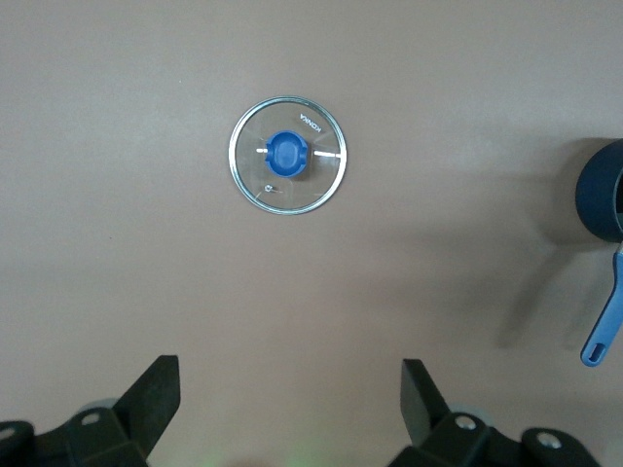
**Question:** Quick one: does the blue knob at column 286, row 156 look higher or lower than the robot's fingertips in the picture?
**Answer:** Higher.

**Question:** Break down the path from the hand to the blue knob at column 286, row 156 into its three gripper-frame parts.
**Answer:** 2.8 cm to the left, 14.1 cm up, 35.6 cm forward.

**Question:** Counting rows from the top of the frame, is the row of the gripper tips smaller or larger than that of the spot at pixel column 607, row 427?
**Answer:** Smaller.

